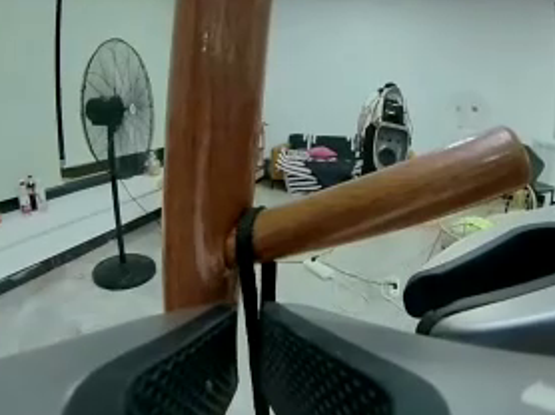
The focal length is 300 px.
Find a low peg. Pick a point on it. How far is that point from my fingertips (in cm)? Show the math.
Where the fingertips would meet: pixel (266, 304), depth ≈ 11.0 cm
Low peg: pixel (392, 194), depth ≈ 8.8 cm
Forward = object depth - fingertip depth = 8.8 - 11.0 = -2.2 cm
Right of the fingertips ≈ 3.8 cm
Down from the fingertips ≈ -4.5 cm
Distance = √(forward² + right² + down²) = √((-2.2)² + 3.8² + (-4.5)²) = 6.3 cm
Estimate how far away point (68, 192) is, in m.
2.029
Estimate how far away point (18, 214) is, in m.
1.615
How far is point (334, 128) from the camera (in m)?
3.634
